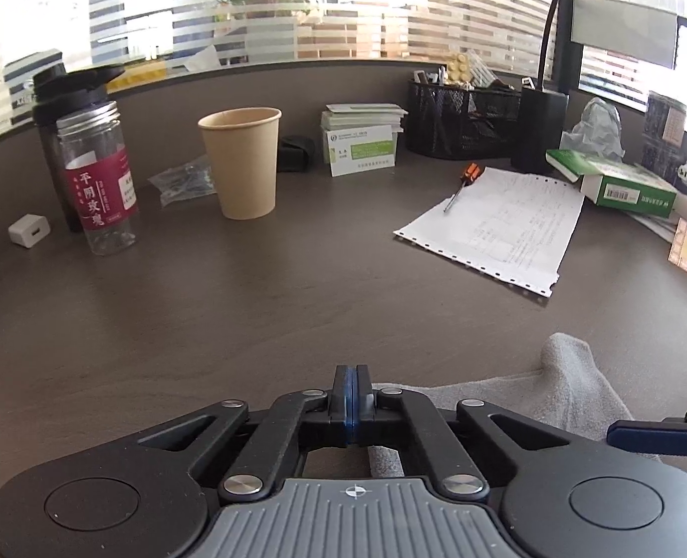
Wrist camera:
The distance from the surface at (301,419) to the towel @ (571,382) is 170 mm.
The camera is separated from the towel @ (571,382) by 180 mm.
The depth at the surface at (73,172) is 246 mm.
The surface at (351,124) is at a depth of 424 mm.
The distance from the camera to the surface at (301,419) is 89 mm.
The picture puts the surface at (446,10) at a depth of 456 mm.
The distance from the camera to the surface at (215,219) comes out to 338 mm.
